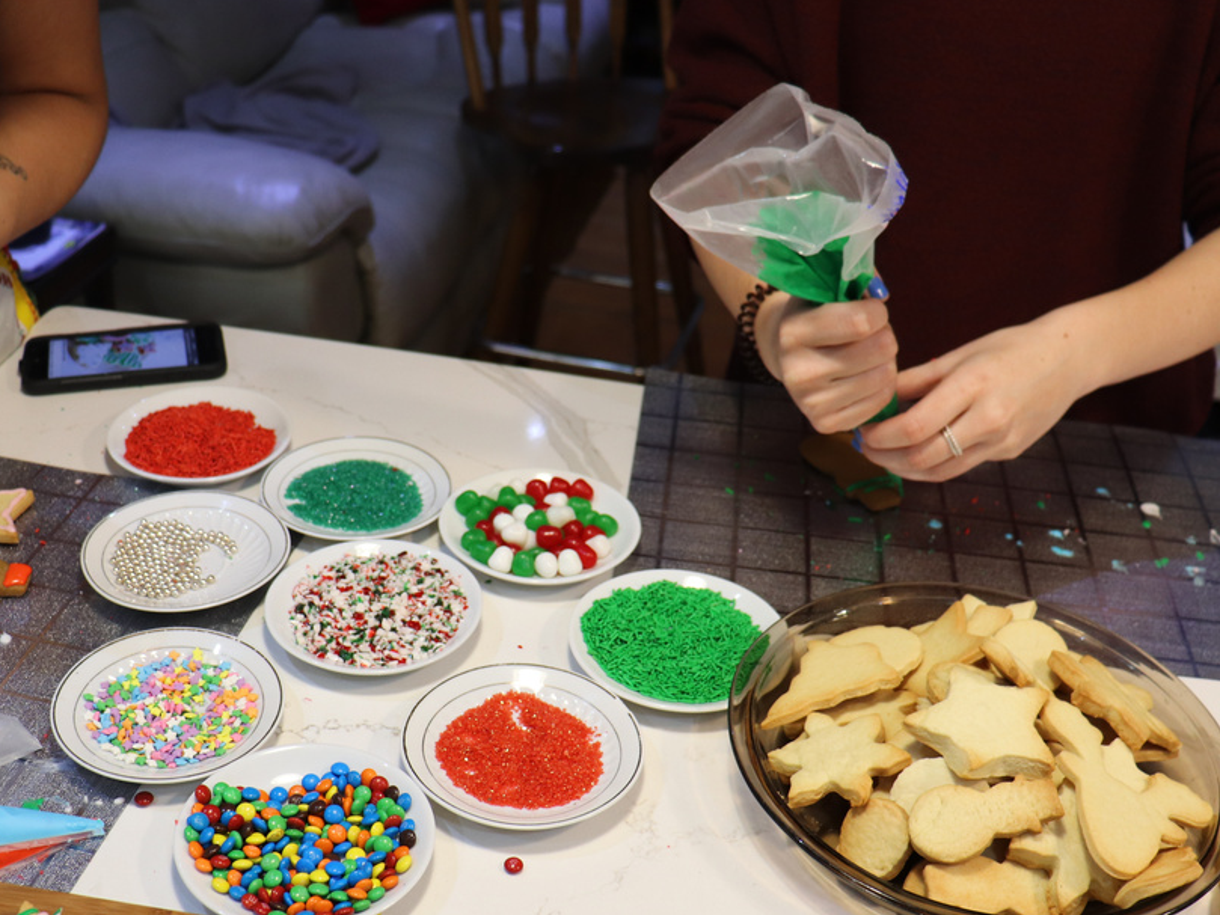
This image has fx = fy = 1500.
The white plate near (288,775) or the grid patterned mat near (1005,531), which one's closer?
white plate
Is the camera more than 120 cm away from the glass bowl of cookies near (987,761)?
No
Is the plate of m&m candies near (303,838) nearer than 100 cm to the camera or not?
Yes
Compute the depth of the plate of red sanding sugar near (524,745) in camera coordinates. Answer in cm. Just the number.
77
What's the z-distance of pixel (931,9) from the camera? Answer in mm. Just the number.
963
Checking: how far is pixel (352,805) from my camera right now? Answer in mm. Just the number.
719
